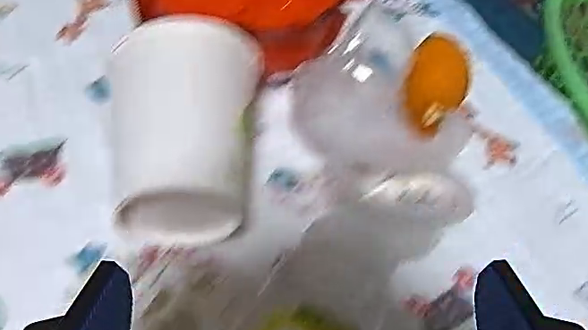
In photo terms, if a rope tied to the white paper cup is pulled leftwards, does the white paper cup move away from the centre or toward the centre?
away from the centre

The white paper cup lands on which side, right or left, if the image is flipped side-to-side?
right

